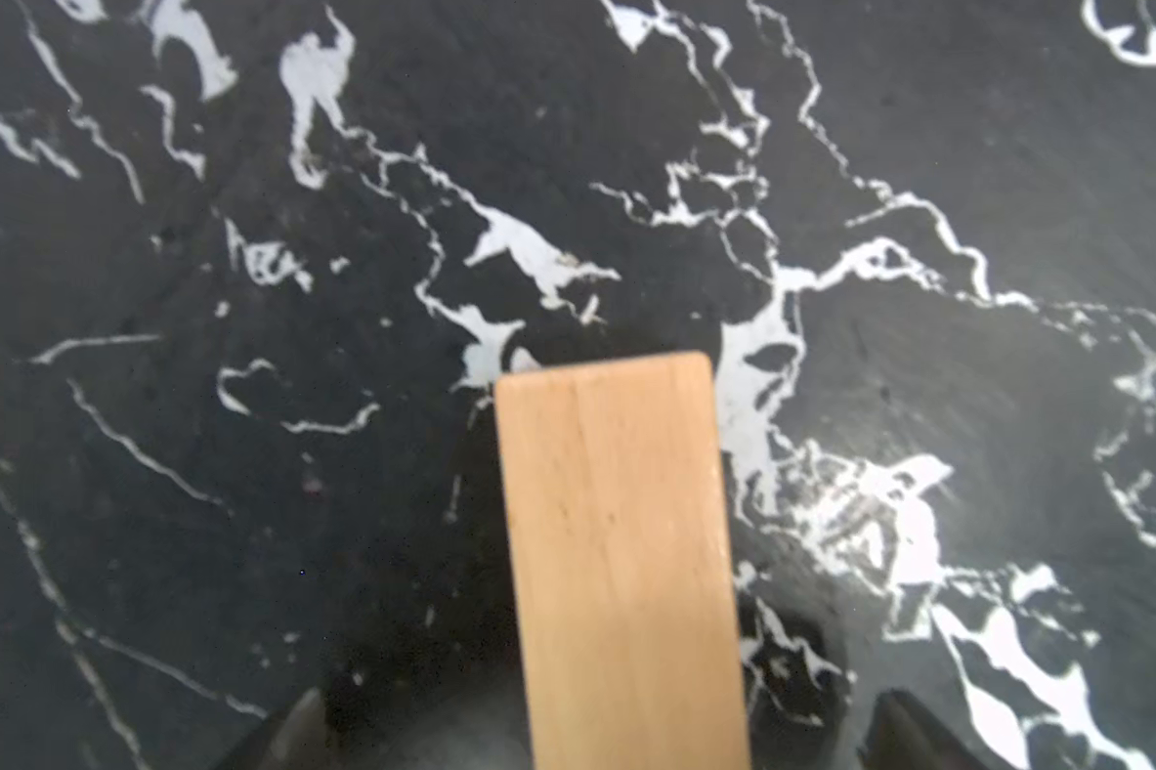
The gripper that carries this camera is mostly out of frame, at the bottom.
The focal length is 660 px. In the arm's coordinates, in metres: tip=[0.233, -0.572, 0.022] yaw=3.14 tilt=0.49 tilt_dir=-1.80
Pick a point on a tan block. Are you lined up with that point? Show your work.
Tan block: pixel (626, 600)
Going straight down, the gripper lands at: (611, 732)
Offset right in the picture ≈ 0.001 m
Offset up in the picture ≈ 0.021 m
Picture right, in the arm's axes = (cos(yaw), sin(yaw)) = (cos(3.14), sin(3.14)) = (-1.000, 0.002)
Picture up, in the arm's axes = (-sin(yaw), cos(yaw)) = (-0.002, -1.000)
Move = offset right * picture right + offset up * picture up = 0.001 * (-1.000, 0.002) + 0.021 * (-0.002, -1.000) = (-0.001, -0.021) m
New position = tip + move = (0.233, -0.572) + (-0.001, -0.021) = (0.232, -0.593) m
Distance to move = sqrt((-0.001)^2 + (-0.021)^2) = 0.021 m
Lined up (within 0.02 m)? 0.021 >= 0.02, so no
